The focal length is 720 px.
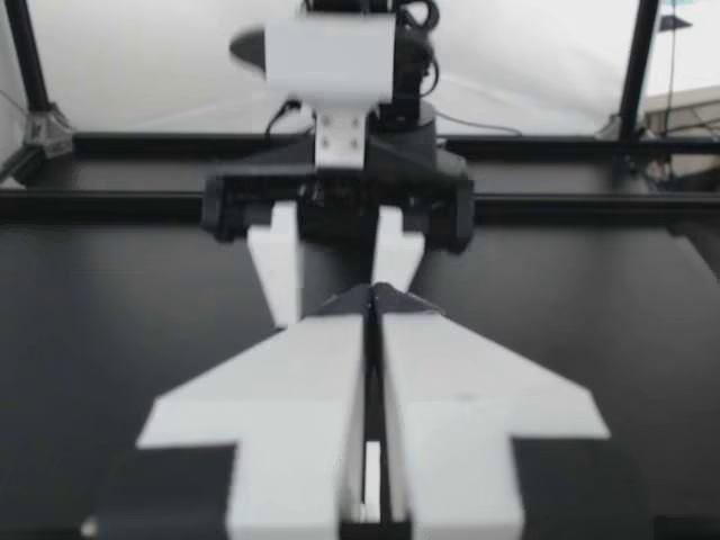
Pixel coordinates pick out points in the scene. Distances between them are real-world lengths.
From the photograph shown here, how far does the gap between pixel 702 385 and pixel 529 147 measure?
17.30 inches

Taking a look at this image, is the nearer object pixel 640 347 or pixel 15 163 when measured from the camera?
pixel 640 347

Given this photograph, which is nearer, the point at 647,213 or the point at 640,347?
the point at 640,347

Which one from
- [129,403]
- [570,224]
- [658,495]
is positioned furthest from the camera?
[570,224]

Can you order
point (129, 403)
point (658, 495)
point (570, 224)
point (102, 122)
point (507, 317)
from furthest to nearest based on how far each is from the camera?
point (102, 122) → point (570, 224) → point (507, 317) → point (129, 403) → point (658, 495)

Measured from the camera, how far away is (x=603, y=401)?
0.524m

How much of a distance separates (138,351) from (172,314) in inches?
2.05

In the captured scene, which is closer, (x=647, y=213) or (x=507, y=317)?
(x=507, y=317)

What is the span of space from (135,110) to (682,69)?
828 millimetres

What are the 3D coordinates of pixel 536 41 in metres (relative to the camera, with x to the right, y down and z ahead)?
(0.193, -0.283, 0.900)

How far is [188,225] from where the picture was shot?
2.456ft

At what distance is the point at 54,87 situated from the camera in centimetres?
93.1

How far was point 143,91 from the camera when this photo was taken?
95.4cm

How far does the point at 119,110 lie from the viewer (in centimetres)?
96.0

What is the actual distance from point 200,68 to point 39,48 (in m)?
0.198

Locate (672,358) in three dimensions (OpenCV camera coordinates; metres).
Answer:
(0.228, 0.073, 0.564)

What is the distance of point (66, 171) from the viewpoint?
2.833 feet

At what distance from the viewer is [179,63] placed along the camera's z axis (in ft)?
3.094

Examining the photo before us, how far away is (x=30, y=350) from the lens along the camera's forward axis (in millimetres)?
576

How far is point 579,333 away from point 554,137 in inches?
15.33

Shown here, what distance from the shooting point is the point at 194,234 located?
2.408ft

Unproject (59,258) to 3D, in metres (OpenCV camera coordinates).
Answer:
(-0.313, -0.008, 0.695)

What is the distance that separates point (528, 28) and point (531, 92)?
0.082 metres
